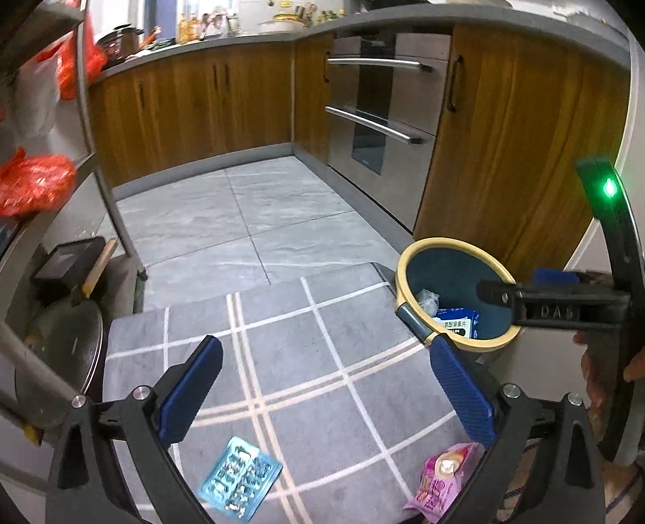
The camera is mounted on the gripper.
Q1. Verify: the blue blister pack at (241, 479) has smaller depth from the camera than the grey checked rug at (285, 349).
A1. Yes

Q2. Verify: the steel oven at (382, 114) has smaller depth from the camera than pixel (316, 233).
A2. Yes

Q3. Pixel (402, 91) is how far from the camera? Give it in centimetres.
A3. 59.2 cm

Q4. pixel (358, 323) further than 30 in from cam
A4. No

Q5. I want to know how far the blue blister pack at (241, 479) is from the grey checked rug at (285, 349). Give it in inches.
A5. 7.6 in

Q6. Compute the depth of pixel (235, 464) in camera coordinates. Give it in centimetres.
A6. 21.5 cm

